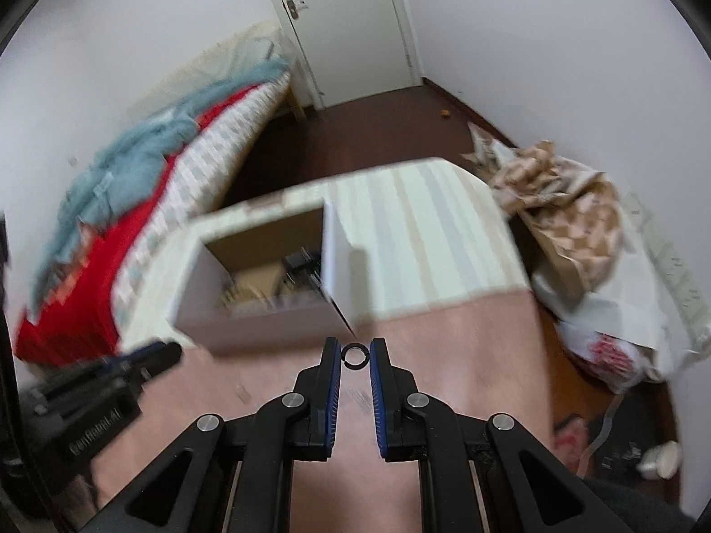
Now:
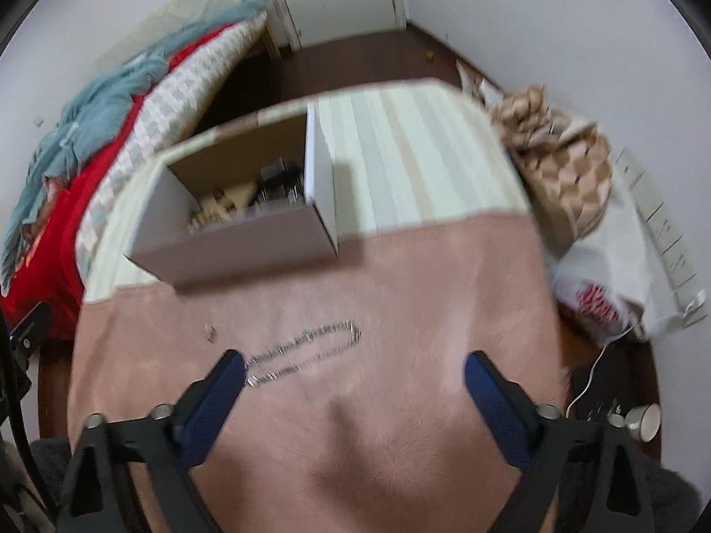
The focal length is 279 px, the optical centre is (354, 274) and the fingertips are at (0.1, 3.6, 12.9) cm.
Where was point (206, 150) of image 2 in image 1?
[238, 234]
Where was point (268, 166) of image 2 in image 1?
[293, 254]
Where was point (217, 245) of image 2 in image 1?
[249, 326]
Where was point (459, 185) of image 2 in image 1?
[461, 266]
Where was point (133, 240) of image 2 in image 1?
[175, 312]
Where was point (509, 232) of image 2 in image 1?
[505, 309]
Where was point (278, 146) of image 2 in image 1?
[301, 234]
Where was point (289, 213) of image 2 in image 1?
[311, 308]
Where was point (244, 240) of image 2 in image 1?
[272, 323]
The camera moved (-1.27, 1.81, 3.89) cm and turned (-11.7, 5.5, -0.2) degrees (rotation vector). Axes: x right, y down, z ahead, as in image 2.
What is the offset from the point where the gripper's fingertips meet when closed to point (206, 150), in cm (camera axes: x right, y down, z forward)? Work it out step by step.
Match in image 1: (238, 234)
Lens distortion: too large to triangulate
Depth by eye ≈ 23.6 cm
Right of the camera ≈ -15.1 cm
Down from the camera ≈ -12.7 cm
Offset = (right, down, depth) - fingertips = (-15.1, -12.7, 23.6) - (0.1, 3.6, 12.9) = (-15.2, -16.3, 10.7) cm
Between the fingers? no
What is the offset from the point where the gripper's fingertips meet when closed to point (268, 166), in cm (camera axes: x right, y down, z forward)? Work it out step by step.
Match in image 1: (293, 254)
Lens distortion: too large to triangulate
Depth by eye ≈ 26.9 cm
Right of the camera ≈ -9.0 cm
Down from the camera ≈ -11.4 cm
Offset = (right, down, depth) - fingertips = (-9.0, -11.4, 26.9) - (0.1, 3.6, 12.9) = (-9.1, -15.0, 14.0) cm
Between the fingers? no
